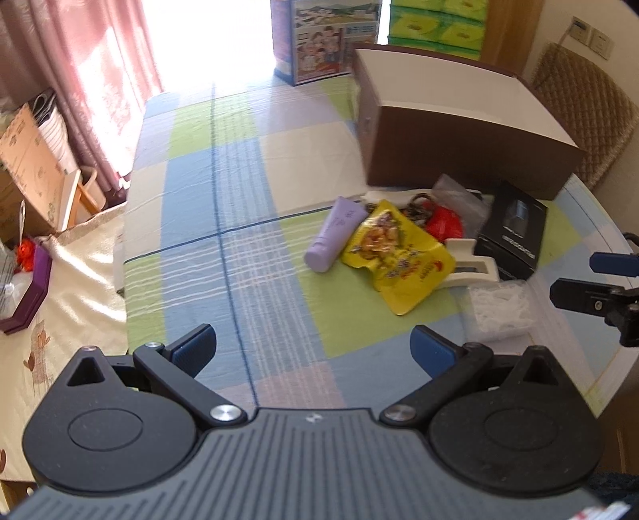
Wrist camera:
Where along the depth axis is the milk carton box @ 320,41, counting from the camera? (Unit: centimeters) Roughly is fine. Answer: 47 cm
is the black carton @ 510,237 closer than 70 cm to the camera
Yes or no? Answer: Yes
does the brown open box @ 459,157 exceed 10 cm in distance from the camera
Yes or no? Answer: Yes
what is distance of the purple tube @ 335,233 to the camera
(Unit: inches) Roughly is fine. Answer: 12 in
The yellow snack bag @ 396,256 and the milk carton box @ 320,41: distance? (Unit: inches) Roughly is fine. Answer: 18 in
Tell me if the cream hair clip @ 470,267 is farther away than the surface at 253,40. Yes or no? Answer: No
